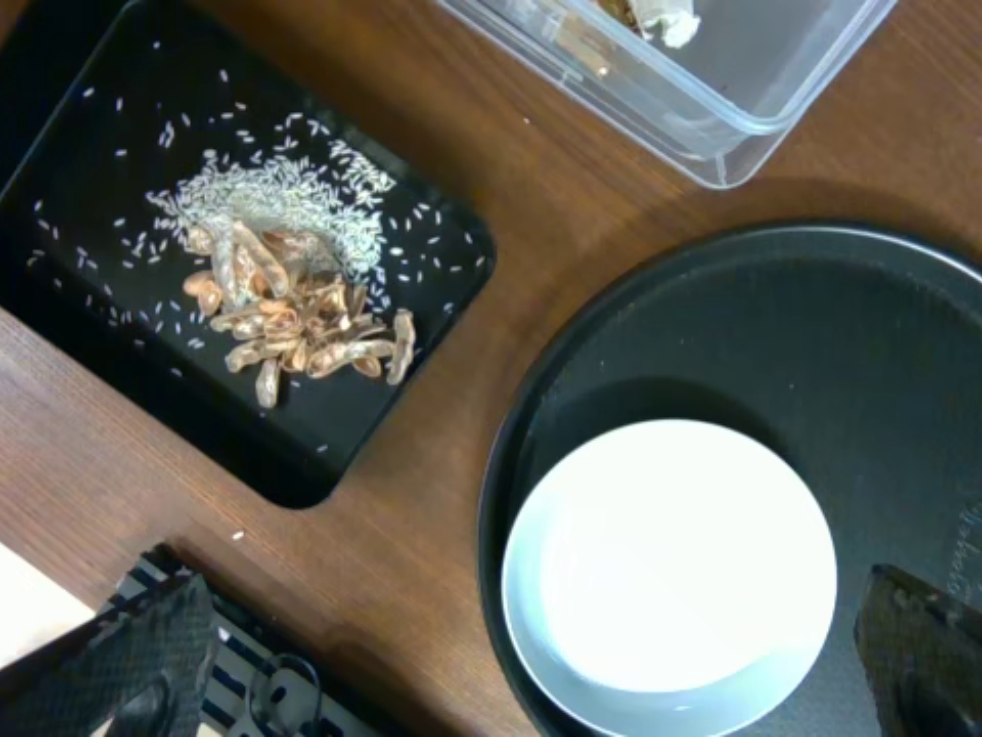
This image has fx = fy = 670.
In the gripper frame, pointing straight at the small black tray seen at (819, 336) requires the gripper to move down.
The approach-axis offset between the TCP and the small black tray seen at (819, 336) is 28.0 cm.
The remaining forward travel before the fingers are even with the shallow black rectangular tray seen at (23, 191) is 31.4 cm.
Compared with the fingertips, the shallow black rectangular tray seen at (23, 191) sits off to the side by 30.0 cm to the left.
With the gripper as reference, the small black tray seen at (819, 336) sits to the right.
